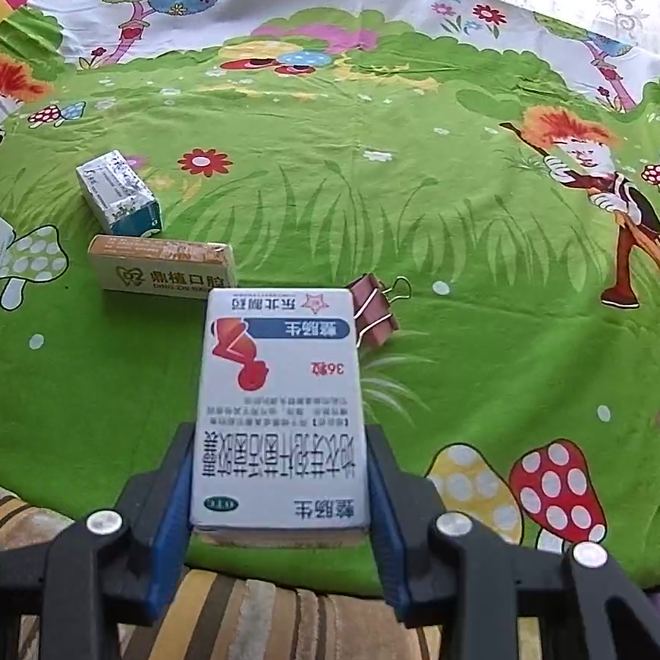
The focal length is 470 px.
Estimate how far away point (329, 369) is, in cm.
11.6
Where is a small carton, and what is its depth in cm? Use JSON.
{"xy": [118, 193], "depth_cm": 27.0}
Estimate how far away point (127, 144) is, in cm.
34.2
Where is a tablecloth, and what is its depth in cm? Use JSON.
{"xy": [426, 236], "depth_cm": 27.7}
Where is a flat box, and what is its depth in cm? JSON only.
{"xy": [161, 275], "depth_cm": 23.9}
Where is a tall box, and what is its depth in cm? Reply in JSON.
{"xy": [281, 402], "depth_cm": 11.1}
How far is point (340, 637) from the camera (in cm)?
12.8
